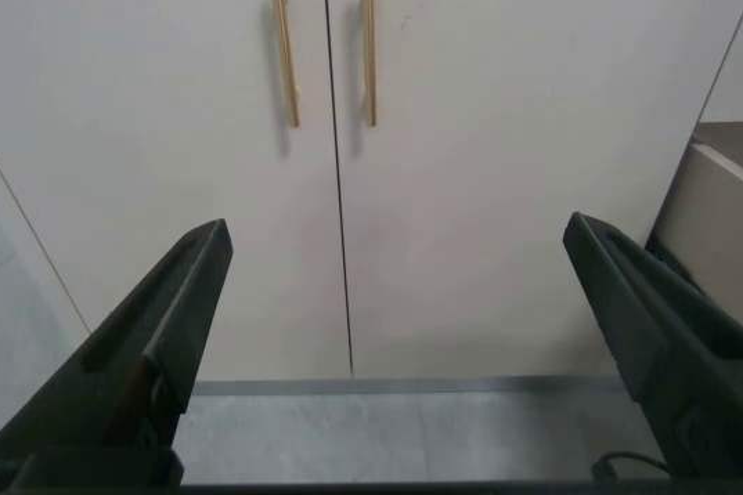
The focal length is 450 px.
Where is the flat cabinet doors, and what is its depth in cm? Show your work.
Pixel: (480, 162)
Endpoints: (342, 187), (667, 187)
Apparent span = 667 − 342 = 325 px
Actual span ≈ 39.1 cm
Depth = focal length × actual span / apparent span = 450 × 39.1 / 325 = 54.1 cm
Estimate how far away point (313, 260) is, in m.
0.591
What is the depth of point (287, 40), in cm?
41.4
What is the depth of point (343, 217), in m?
0.553
